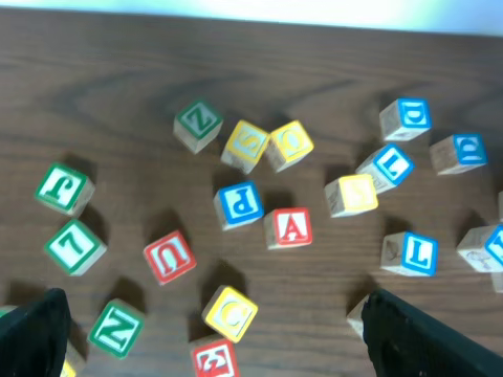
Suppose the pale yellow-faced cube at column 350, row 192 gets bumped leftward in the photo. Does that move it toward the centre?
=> yes
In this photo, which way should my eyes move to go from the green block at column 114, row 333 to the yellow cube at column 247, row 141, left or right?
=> right
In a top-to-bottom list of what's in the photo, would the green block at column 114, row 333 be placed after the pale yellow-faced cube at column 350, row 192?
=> yes
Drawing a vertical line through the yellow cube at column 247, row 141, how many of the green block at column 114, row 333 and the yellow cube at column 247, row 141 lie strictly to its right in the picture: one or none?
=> none
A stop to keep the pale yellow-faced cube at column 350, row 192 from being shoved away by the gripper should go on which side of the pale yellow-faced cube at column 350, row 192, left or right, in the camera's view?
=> right
